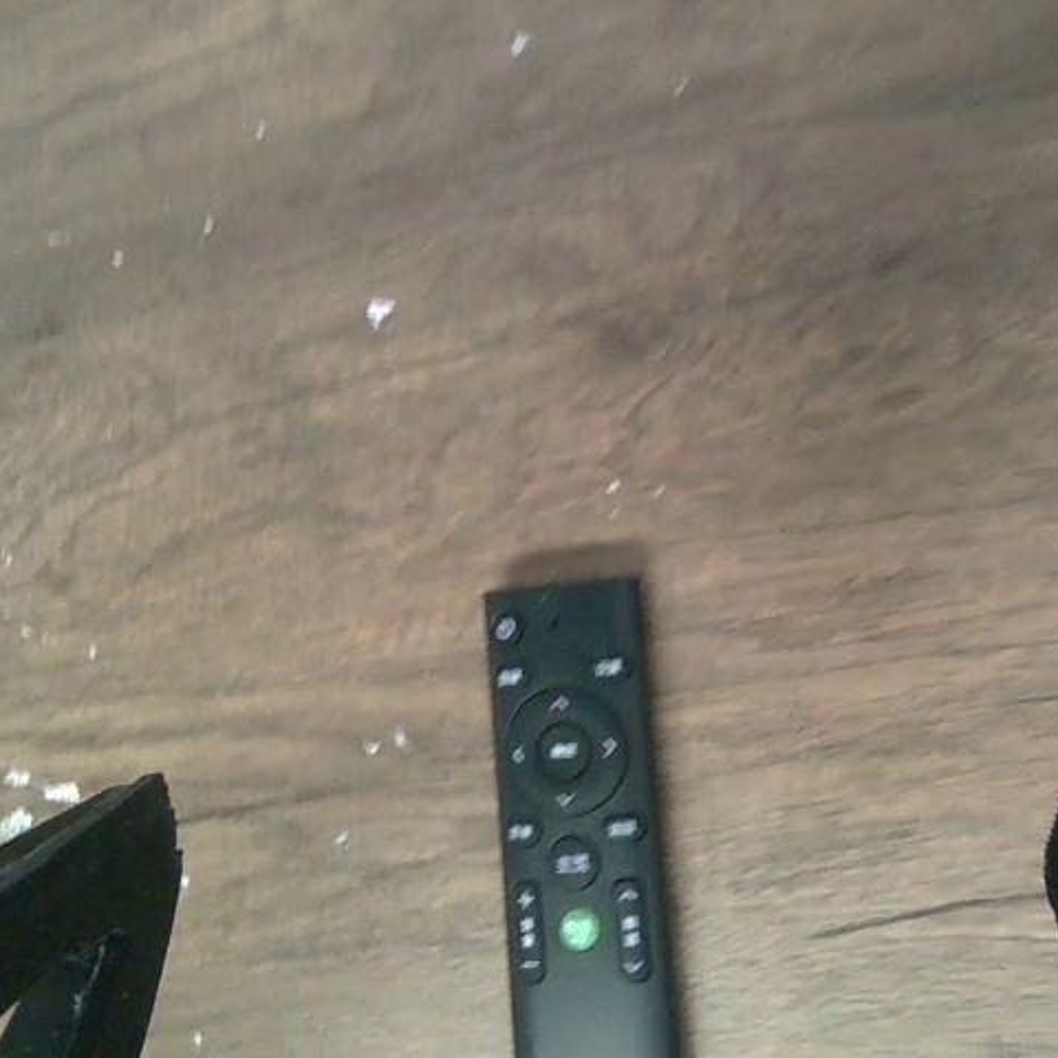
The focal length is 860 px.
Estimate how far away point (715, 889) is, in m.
0.203
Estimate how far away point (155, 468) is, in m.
0.254
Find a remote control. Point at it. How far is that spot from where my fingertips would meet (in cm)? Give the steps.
Where the fingertips would meet: at (640, 839), depth ≈ 9.5 cm
Remote control: at (583, 869), depth ≈ 19.7 cm
Ahead = object depth - fingertip depth = 19.7 - 9.5 = 10.2 cm
Right of the fingertips ≈ -1.2 cm
Down from the fingertips ≈ 4.4 cm
Straight-line distance = sqrt(ahead^2 + right^2 + down^2) = sqrt(10.2^2 + (-1.2)^2 + 4.4^2) = 11.2 cm
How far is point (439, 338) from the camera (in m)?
0.239
